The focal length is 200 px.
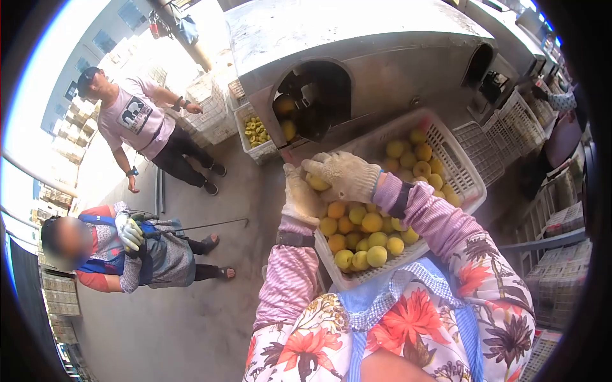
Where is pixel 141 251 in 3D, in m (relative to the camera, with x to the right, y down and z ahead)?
(-0.745, 0.279, 0.674)

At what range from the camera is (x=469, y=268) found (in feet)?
0.561

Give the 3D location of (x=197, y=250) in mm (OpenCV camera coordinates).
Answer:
(-892, 512, 1507)

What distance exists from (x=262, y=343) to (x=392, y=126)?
2.020 ft

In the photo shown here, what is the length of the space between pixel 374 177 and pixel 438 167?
39.8 centimetres

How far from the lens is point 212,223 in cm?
165.9

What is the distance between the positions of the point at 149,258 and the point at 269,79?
3.100ft

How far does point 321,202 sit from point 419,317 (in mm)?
275

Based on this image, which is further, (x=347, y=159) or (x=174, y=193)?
(x=174, y=193)

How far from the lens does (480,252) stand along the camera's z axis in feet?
0.571

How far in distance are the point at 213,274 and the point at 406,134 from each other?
167.1 cm

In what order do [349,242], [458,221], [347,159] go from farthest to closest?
1. [349,242]
2. [347,159]
3. [458,221]

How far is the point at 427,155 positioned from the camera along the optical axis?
52.6 cm

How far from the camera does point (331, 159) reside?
13.65 inches

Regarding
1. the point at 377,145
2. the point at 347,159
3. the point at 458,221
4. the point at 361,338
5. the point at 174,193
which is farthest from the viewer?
the point at 174,193

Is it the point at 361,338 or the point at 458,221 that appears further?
the point at 458,221

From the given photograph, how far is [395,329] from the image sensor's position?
16.2 centimetres

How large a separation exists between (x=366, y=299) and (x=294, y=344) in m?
0.123

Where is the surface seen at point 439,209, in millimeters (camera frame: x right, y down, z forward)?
(234, 27, 265)

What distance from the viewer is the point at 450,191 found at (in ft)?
1.683

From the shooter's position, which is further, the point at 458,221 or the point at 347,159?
the point at 347,159

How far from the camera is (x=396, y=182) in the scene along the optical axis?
0.309 m

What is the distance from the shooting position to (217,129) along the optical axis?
5.865 ft
